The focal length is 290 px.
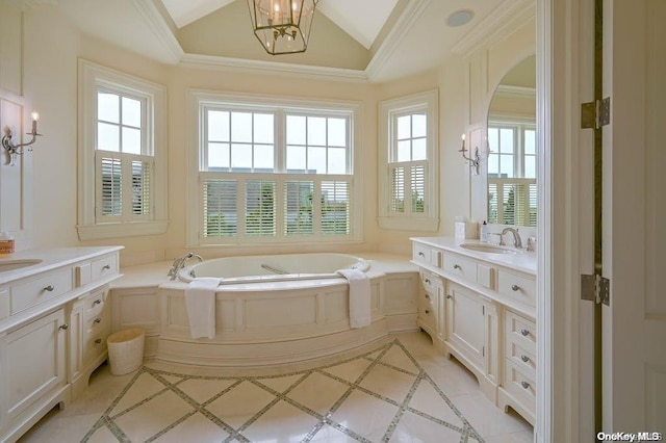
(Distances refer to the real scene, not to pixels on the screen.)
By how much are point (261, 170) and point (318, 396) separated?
250 cm

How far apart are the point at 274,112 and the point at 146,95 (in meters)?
1.33

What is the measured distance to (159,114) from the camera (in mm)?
3150

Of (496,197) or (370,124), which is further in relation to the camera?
(370,124)

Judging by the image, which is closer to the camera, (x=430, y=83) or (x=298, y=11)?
(x=298, y=11)

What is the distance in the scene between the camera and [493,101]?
97.7 inches

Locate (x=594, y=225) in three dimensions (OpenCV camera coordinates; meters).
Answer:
(0.87, 0.01, 0.98)

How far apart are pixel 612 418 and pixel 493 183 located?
1873mm

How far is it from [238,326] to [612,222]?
2191 millimetres

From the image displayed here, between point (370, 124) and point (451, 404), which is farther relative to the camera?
point (370, 124)

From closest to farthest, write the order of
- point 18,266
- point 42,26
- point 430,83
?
point 18,266 < point 42,26 < point 430,83

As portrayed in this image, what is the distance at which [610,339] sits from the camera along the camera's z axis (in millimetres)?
948

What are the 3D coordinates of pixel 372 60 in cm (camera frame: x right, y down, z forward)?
(45, -183, 335)

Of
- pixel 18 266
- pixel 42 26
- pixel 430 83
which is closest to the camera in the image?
pixel 18 266

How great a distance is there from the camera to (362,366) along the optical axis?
223 centimetres

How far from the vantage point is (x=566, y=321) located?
1021 mm

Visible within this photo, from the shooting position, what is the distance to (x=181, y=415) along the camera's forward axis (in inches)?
67.1

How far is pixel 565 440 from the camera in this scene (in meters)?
1.04

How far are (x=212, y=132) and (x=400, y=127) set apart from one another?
2237mm

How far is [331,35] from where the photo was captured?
3.61 m

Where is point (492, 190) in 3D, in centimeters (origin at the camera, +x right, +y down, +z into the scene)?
(137, -26, 251)

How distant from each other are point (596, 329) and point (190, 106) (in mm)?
3729

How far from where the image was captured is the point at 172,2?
286 centimetres
